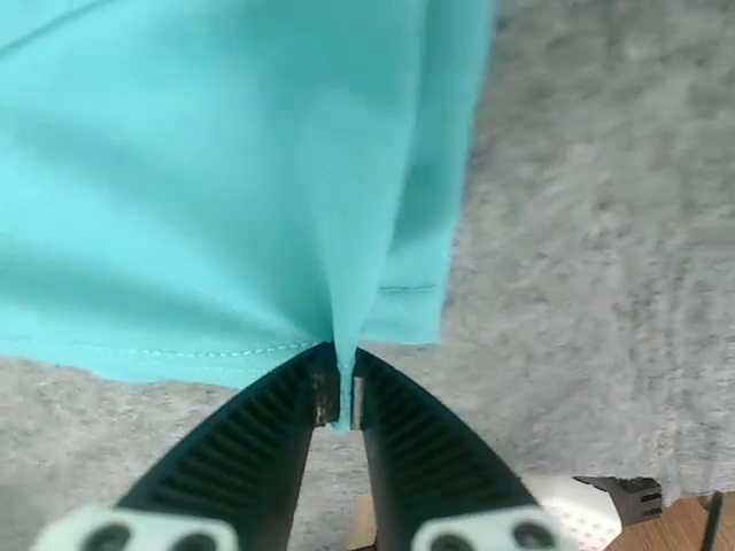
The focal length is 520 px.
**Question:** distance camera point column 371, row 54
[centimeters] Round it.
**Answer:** Somewhere near 10 cm.

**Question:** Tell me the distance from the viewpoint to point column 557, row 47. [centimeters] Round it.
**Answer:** 11 cm, roughly.

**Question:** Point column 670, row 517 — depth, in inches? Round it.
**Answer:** About 10 in from the camera.

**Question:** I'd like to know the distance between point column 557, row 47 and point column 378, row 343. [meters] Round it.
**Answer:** approx 0.09 m

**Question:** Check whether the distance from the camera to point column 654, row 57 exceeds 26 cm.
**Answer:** no

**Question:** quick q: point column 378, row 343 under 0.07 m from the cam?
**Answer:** no

